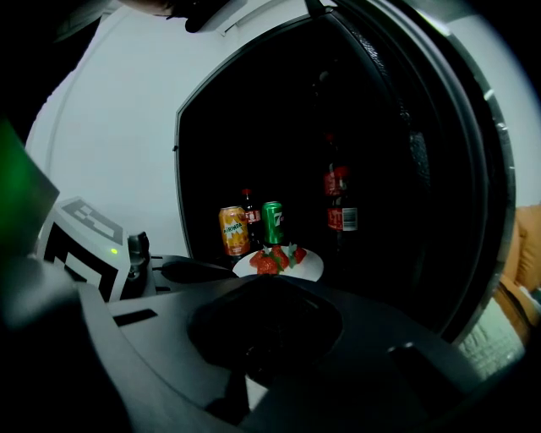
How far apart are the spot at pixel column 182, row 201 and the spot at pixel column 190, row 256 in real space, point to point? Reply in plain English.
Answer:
Looks like 4.6 inches.
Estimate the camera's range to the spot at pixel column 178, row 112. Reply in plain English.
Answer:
It's roughly 7.9 inches from the lens.
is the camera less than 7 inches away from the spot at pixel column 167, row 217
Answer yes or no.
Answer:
no
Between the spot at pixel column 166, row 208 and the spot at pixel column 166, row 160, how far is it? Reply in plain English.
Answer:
Approximately 7.9 inches.
